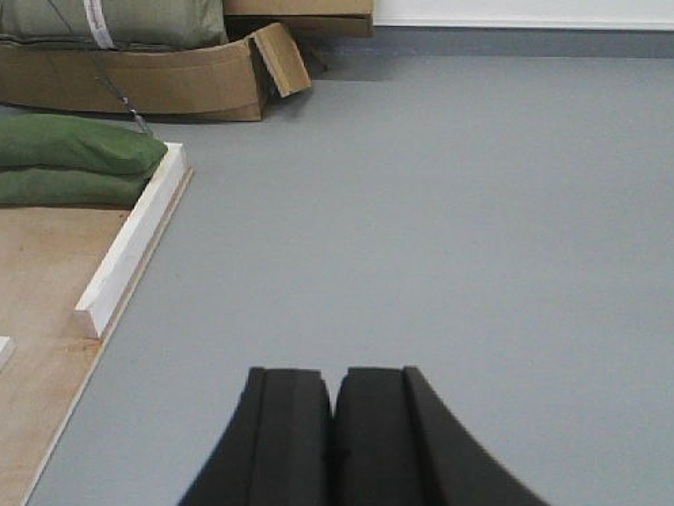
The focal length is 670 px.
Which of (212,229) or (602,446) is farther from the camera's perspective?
(212,229)

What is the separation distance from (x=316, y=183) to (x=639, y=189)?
0.850 metres

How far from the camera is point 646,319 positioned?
4.596 feet

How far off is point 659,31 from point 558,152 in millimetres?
829

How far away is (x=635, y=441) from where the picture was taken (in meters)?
1.168

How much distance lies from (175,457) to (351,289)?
20.62 inches

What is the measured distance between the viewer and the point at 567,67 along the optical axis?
94.30 inches

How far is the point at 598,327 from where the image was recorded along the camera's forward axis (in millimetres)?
1381

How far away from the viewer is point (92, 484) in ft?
3.658

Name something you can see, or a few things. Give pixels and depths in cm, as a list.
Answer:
- plain grey floor [510, 208]: 172.1 cm

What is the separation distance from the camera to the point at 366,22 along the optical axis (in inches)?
84.38

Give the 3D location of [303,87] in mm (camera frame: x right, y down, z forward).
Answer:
(-111, -539, 2180)

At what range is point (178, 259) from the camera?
1.573 m

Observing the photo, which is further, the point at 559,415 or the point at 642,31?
the point at 642,31

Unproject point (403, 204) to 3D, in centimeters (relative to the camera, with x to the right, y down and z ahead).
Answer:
(17.2, -12.6, 173.8)

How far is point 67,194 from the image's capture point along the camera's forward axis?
5.542 feet

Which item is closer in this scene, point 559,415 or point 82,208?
point 559,415

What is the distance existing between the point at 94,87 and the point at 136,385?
1.146 m
